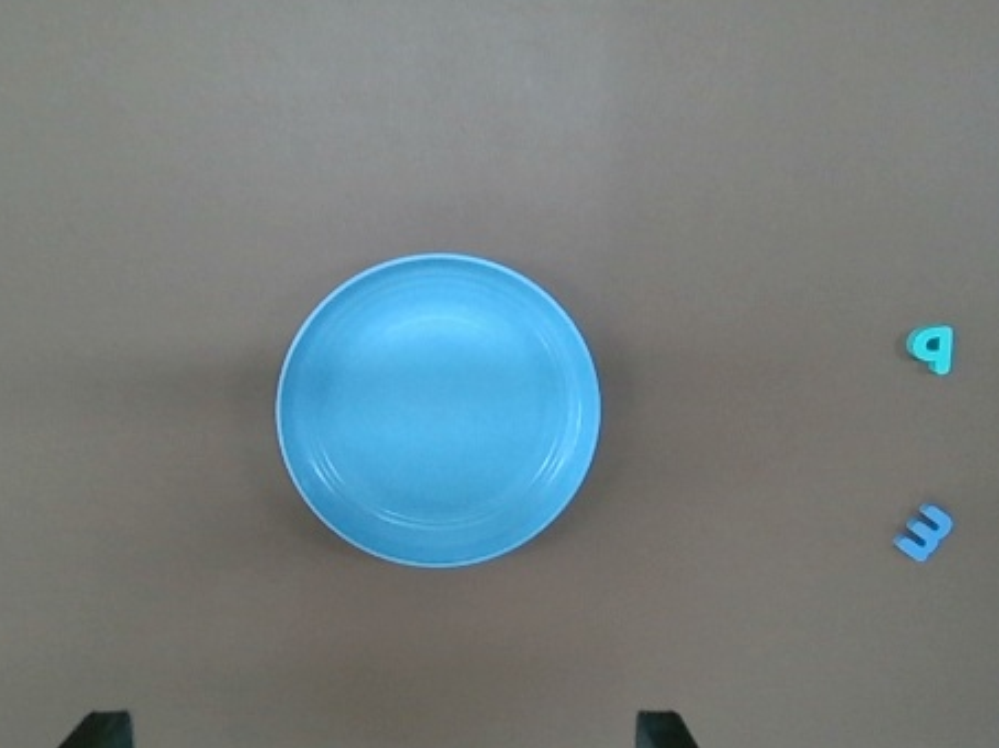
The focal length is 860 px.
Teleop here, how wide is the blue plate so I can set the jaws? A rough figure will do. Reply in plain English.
Width-wise, the blue plate comes in at 20 centimeters.
